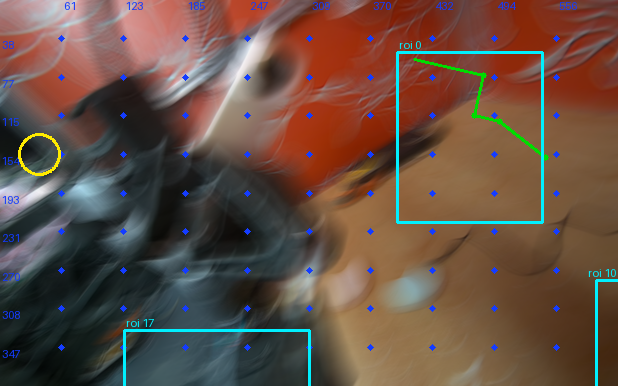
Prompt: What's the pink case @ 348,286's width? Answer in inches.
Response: 1.7 inches

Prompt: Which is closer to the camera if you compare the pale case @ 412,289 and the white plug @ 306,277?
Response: The white plug

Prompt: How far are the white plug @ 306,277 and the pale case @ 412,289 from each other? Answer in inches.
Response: 11.8 inches

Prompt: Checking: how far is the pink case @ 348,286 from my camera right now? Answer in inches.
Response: 14.7 inches

